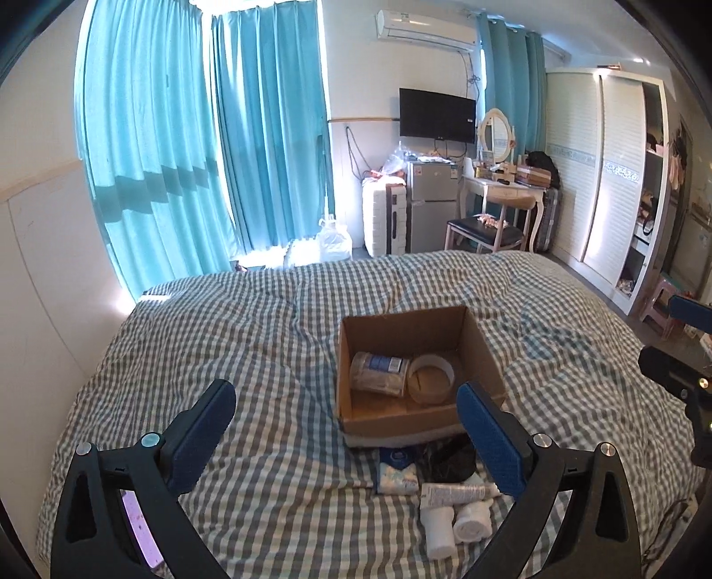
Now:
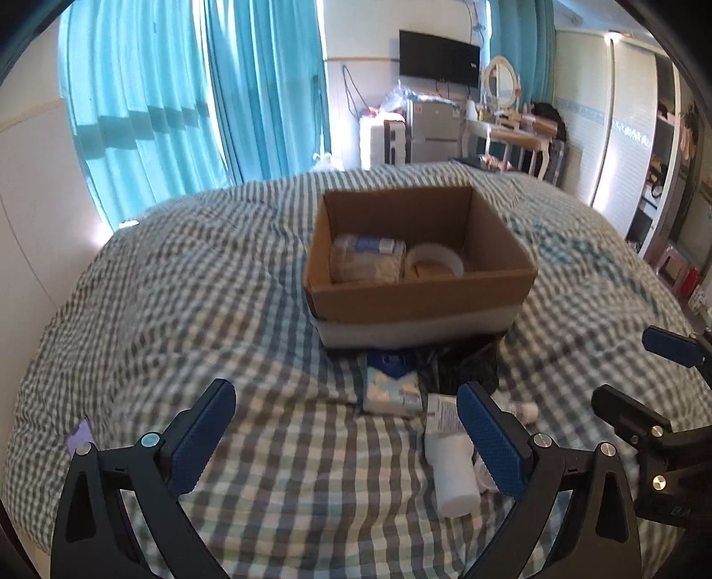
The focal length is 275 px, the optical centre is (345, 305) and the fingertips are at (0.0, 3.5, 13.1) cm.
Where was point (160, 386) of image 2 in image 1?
[231, 483]
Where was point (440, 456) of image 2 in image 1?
[430, 521]
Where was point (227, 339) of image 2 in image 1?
[275, 444]
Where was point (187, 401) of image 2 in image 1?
[258, 496]
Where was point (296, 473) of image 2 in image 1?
[338, 536]
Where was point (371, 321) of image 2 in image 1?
[384, 435]
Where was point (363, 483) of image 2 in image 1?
[379, 540]
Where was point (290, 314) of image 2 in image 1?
[319, 419]
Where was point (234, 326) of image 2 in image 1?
[278, 433]
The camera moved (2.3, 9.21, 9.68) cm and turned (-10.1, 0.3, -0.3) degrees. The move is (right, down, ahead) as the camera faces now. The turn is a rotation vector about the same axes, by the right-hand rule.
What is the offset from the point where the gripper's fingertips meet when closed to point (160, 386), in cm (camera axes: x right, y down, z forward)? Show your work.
Same point in image 1: (231, 483)
Lens distortion: too large to triangulate
Depth by eye ≈ 19.1 cm
Right of the camera ≈ -16.1 cm
Down from the camera ≈ 7.0 cm
From the fingertips = (right, down, depth) − fingertips = (-16.1, 7.0, 19.1) − (0.0, 3.5, 13.1) = (-16.1, 3.5, 6.0) cm
Would closing now pinch that exact spot? no
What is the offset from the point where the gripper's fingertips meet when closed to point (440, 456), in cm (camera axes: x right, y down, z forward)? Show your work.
Same point in image 1: (430, 521)
Lens distortion: too large to triangulate
Depth by eye ≈ 18.2 cm
Right of the camera ≈ 7.4 cm
Down from the camera ≈ 11.7 cm
From the fingertips = (right, down, depth) − fingertips = (7.4, 11.7, 18.2) − (0.0, 3.5, 13.1) = (7.4, 8.2, 5.1) cm
Would closing now pinch that exact spot? no
